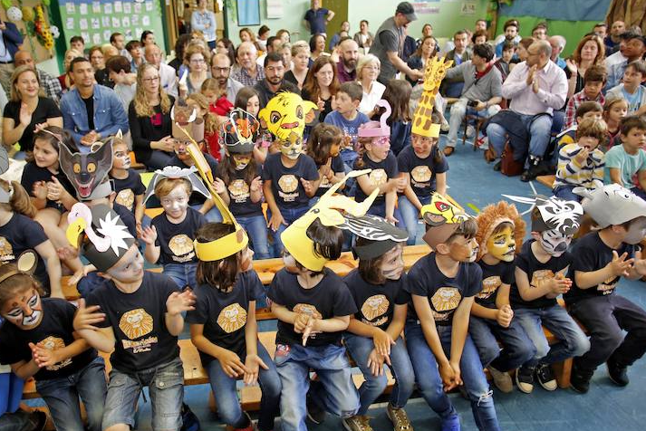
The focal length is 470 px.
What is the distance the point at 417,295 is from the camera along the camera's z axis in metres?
2.23

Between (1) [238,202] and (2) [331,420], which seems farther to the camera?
(1) [238,202]

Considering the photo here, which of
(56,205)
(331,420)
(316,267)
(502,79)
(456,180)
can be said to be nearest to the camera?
(316,267)

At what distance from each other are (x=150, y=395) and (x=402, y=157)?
2.47 meters

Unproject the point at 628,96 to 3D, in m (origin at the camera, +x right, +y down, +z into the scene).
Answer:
(3.09, -1.21, 4.99)

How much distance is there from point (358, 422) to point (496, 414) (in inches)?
26.2

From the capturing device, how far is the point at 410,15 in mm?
5770

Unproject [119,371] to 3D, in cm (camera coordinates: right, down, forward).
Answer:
(-93, 71, 206)

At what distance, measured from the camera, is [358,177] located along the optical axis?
3538 millimetres

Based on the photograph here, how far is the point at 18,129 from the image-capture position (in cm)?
377

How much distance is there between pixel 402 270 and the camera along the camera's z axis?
228 cm

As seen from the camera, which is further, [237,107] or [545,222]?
[237,107]

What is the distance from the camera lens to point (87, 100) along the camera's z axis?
396 cm

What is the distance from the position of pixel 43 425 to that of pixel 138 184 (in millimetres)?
1588

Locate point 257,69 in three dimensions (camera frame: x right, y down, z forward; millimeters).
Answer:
(-743, -1652, 5260)

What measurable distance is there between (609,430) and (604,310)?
1.96ft

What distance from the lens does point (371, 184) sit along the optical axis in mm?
3443

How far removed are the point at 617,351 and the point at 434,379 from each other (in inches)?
46.2

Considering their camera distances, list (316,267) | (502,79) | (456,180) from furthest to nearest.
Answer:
(502,79) > (456,180) > (316,267)

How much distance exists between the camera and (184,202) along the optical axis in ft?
8.53

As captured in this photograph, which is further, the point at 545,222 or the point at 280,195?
the point at 280,195

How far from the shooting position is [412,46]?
8.62 metres

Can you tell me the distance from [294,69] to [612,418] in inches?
161
